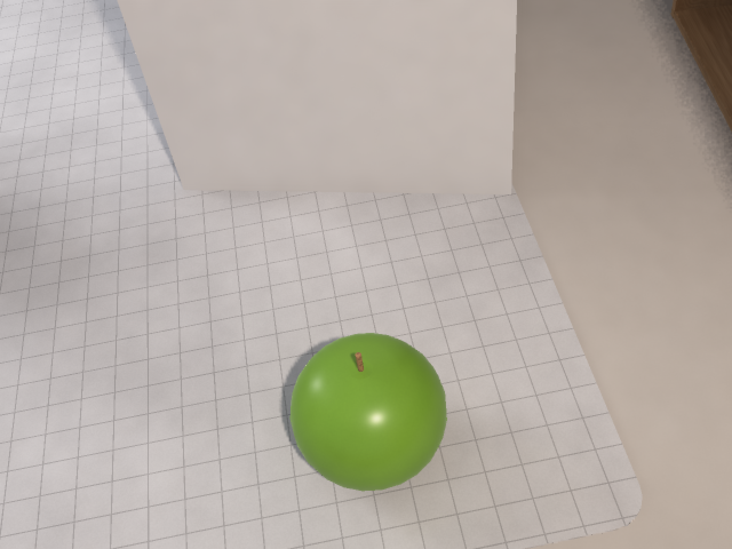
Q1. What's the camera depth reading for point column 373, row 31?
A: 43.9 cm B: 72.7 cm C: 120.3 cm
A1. A

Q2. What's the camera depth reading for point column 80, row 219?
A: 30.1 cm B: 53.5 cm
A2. B

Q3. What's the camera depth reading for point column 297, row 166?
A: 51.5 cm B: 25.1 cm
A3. A

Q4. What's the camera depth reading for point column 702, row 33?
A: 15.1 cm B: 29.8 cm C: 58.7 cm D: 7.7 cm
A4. C

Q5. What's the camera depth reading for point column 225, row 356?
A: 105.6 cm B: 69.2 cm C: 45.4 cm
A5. C

